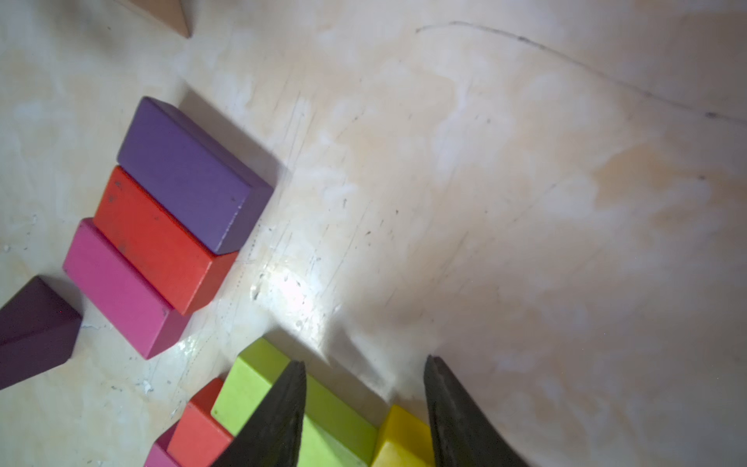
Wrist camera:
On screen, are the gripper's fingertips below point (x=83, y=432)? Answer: No.
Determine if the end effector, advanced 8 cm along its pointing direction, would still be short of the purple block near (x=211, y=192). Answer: No.
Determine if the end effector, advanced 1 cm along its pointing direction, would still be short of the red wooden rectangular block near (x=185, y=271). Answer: Yes.
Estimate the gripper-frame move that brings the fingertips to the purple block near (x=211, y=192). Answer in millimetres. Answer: Left by 62 mm, up by 52 mm, forward by 36 mm.
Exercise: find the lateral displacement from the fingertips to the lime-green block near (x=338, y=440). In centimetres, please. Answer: Left by 1.0 cm.
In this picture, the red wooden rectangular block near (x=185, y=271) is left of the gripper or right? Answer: Left.
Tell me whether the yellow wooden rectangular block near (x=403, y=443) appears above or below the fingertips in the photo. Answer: Below.
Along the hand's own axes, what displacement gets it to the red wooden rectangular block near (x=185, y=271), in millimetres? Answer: Left by 73 mm, up by 24 mm, forward by 24 mm.
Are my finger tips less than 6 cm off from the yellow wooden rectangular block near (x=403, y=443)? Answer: Yes.
